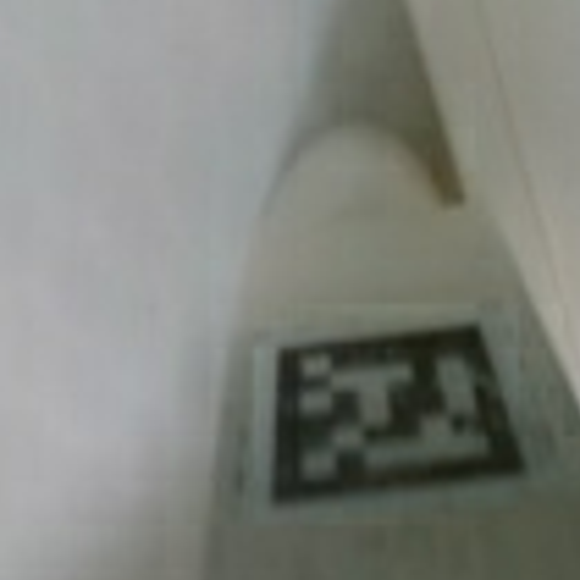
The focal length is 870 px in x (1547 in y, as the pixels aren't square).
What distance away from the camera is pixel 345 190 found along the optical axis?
128mm

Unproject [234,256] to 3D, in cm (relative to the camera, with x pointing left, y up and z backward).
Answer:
(0.9, 0.3, -13.8)

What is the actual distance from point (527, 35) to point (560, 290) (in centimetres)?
2.0

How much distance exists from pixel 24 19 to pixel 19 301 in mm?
25

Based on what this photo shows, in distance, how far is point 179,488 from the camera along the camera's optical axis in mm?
145

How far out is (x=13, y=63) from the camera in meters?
0.133

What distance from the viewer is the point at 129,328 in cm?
14.0

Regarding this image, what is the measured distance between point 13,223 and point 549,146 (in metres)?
0.080

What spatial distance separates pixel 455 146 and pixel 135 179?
52 mm

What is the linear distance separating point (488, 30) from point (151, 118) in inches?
2.09

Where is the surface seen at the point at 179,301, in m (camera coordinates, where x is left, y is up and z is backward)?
(0.017, -0.001, -0.139)

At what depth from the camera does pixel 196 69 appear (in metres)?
0.133

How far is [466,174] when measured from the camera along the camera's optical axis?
110 mm

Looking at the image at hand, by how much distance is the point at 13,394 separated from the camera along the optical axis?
5.58 inches

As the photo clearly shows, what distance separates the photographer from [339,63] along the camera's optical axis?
0.133m

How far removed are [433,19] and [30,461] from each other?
7.8cm

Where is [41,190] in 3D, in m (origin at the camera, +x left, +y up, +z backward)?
(0.038, 0.008, -0.136)

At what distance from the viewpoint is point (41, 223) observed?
0.449 feet
